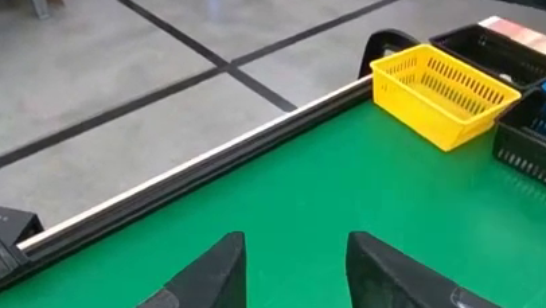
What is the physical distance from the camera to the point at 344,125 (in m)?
0.582

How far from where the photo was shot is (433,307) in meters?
0.067

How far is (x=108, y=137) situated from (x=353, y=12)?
215.4 cm

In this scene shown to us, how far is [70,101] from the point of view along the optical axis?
2.280m

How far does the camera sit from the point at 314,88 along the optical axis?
8.150ft

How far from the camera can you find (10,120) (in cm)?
212.8

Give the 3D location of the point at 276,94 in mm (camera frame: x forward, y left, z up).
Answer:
(2419, -16, 322)

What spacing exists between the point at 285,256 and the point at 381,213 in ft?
0.394

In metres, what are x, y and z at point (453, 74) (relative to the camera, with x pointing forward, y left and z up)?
(0.601, -0.243, 0.106)

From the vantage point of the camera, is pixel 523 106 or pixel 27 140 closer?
pixel 523 106

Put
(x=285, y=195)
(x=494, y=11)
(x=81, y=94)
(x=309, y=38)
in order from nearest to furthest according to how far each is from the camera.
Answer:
1. (x=285, y=195)
2. (x=81, y=94)
3. (x=309, y=38)
4. (x=494, y=11)

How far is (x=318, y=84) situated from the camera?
2.526 metres

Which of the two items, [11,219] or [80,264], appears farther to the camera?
[11,219]

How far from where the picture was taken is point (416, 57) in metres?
0.624

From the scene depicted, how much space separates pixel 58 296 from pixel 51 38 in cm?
288.7

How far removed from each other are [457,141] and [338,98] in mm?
161

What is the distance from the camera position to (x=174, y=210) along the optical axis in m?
0.454

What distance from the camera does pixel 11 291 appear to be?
37.3 cm

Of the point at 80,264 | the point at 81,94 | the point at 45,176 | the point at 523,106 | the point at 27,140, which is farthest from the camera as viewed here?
the point at 81,94

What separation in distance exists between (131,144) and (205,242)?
1702mm

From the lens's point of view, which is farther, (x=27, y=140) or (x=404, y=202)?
(x=27, y=140)

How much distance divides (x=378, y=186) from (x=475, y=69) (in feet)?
0.747

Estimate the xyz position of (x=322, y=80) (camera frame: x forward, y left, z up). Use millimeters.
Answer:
(2557, -280, 423)
